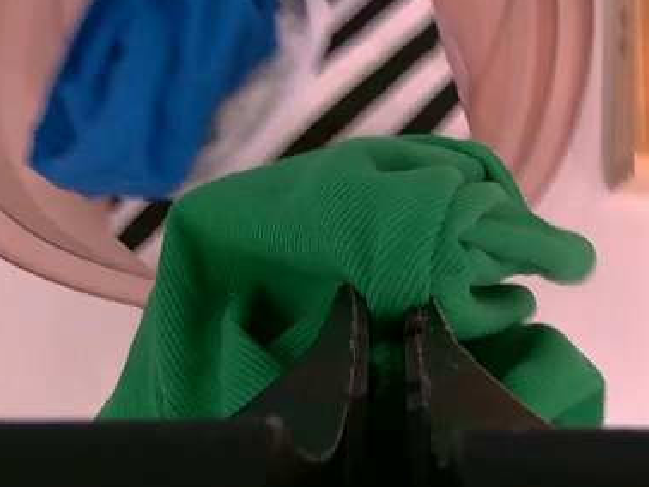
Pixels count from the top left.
Q1. Camera distance of the spot at pixel <404, 328>?
A: 34.7 centimetres
B: 20.9 centimetres
C: 12.5 centimetres
D: 7.5 centimetres
A1. C

Q2. Estimate depth: the spot at pixel <421, 201>.
A: 14.5 centimetres
B: 21.1 centimetres
A2. A

Q3. Does the camera see the spot at pixel <369, 69> at a greater distance than the spot at pixel <462, 282>?
A: No
B: Yes
A3. B

Q4. Checking: how far is the spot at pixel <337, 57> from my camera right now?
A: 26.9 centimetres
B: 18.0 centimetres
C: 40.3 centimetres
A4. C

Q5. what's the real distance the spot at pixel <545, 102> to the spot at pixel <337, 57>
A: 6.5 centimetres
B: 27.3 centimetres
C: 3.2 centimetres
D: 13.3 centimetres
A5. D

Q6. Range to the spot at pixel <495, 146>?
A: 27.7 centimetres
B: 17.4 centimetres
C: 10.9 centimetres
D: 44.2 centimetres
A6. D

Q7. Tell me how far into the scene the spot at pixel <545, 102> sits, measured from the camera.
A: 15.9 centimetres
B: 65.1 centimetres
C: 40.7 centimetres
D: 25.4 centimetres
A7. C

Q8. Could you tell me how far apart the spot at pixel <462, 282> and the spot at pixel <404, 328> really are?
A: 9.8 centimetres
B: 5.2 centimetres
C: 2.8 centimetres
A8. C

